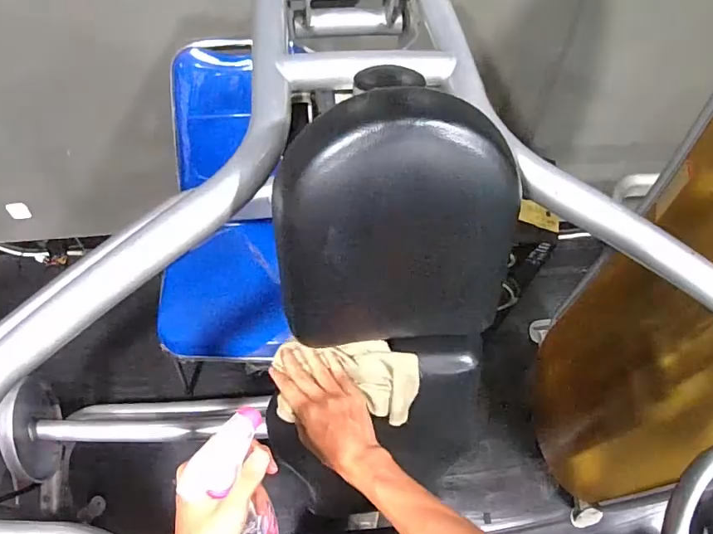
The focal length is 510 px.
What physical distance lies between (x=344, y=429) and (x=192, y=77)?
34.32 inches

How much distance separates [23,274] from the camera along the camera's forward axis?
5.224 feet

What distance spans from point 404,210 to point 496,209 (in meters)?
0.09

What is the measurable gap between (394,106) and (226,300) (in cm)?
69.3

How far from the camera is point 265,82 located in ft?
1.90

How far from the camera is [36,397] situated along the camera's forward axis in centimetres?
101.2

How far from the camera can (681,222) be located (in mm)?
863

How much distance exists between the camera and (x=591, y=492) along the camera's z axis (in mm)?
1262

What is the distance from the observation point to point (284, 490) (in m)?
1.25

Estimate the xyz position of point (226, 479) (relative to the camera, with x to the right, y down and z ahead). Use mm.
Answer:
(-97, 164, 359)

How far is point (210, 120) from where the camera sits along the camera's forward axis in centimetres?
115.2

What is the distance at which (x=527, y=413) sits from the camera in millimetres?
1450

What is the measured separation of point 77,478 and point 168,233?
114.0 centimetres

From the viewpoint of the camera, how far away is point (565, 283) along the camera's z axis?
173.2 cm

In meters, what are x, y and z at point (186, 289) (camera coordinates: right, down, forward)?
(-0.360, 0.048, 1.040)

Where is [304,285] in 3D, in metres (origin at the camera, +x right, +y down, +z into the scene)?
(-0.051, 0.018, 0.498)
